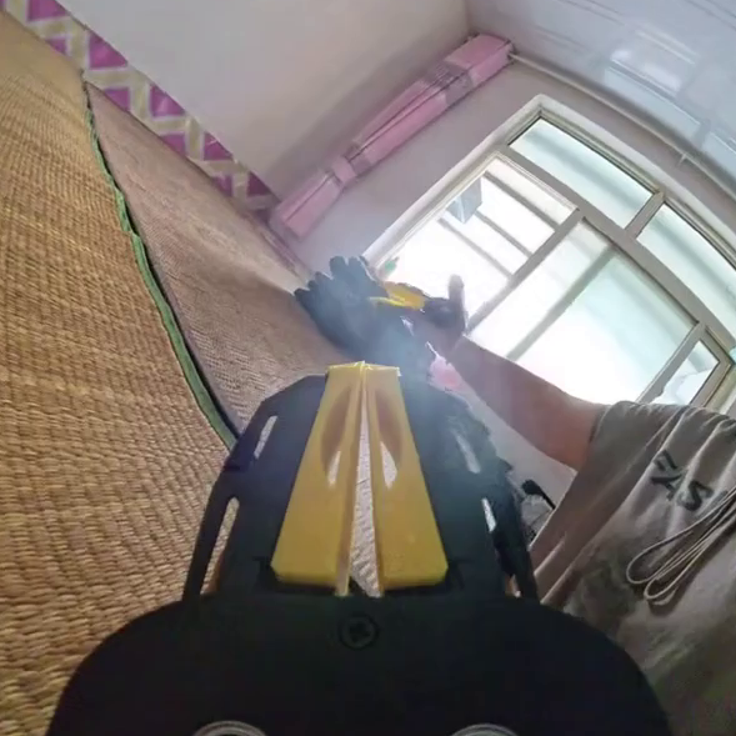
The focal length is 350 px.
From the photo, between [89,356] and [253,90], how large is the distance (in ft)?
7.84

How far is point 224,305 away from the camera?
518mm

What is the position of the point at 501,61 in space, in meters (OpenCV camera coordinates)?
(1.104, -2.516, 2.117)

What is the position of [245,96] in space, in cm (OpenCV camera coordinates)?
(-77.6, -170.3, 175.1)

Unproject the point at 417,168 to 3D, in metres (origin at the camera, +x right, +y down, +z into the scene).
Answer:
(0.367, -1.461, 2.328)

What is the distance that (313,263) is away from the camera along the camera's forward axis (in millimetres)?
2457

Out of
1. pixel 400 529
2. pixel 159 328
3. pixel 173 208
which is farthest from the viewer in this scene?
pixel 173 208

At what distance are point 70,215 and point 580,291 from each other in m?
2.52

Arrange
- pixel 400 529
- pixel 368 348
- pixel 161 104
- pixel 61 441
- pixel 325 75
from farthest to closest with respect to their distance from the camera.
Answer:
pixel 325 75 > pixel 161 104 > pixel 368 348 > pixel 61 441 > pixel 400 529

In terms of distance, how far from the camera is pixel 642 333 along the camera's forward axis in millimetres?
1878

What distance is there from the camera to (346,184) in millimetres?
2417

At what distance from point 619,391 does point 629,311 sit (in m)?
0.53

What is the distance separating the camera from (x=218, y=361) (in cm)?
36.1

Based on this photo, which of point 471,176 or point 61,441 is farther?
point 471,176

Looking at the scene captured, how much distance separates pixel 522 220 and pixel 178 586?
2739 millimetres

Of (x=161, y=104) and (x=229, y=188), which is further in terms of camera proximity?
(x=229, y=188)

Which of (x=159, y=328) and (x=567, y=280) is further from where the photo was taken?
(x=567, y=280)

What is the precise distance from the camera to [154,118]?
1.46 m

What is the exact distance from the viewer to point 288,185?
2472mm

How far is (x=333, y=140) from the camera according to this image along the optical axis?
7.815 feet

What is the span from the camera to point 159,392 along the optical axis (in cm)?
24.2

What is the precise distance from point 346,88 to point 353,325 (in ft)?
7.25

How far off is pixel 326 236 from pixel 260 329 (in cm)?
209.0
